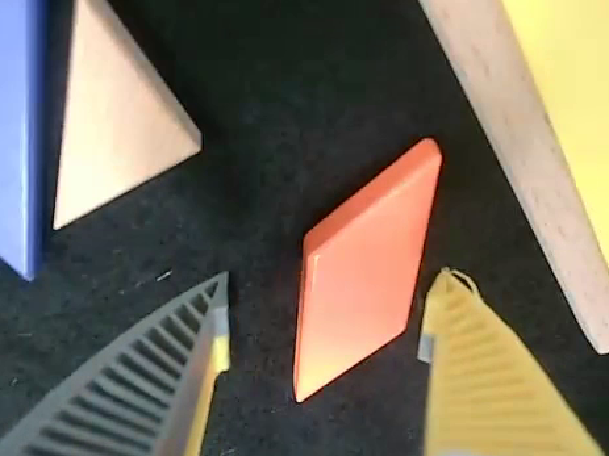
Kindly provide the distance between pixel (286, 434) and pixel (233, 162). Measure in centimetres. 8.9
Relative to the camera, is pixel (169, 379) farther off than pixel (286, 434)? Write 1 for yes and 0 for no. 0
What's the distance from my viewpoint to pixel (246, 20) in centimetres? 10.0
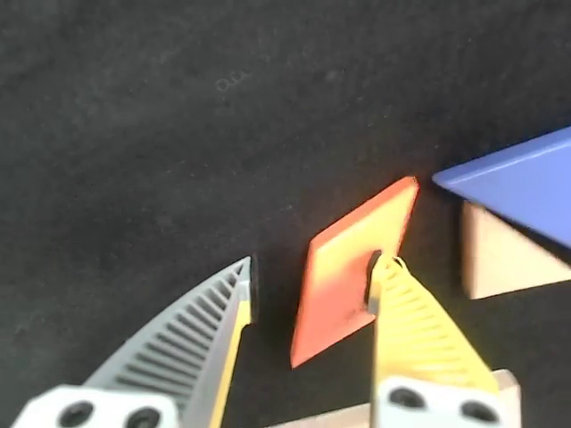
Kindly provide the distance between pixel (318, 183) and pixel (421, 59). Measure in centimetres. 4.3
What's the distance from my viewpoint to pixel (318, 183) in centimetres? 12.0
